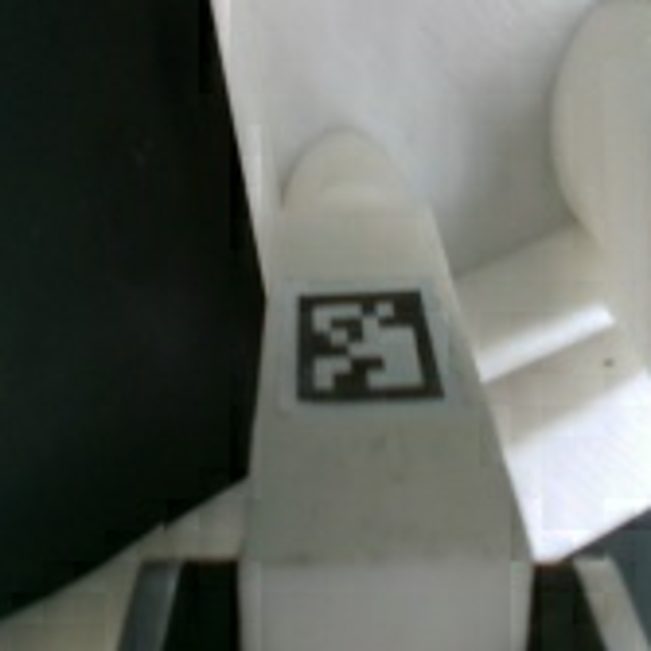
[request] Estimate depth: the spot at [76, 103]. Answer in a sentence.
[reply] The spot at [76, 103] is at a depth of 5.6in.
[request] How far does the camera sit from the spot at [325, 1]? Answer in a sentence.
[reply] Measured from the camera, the spot at [325, 1] is 5.5in away.
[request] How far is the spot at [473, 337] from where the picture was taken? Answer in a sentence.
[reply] The depth of the spot at [473, 337] is 5.6in.
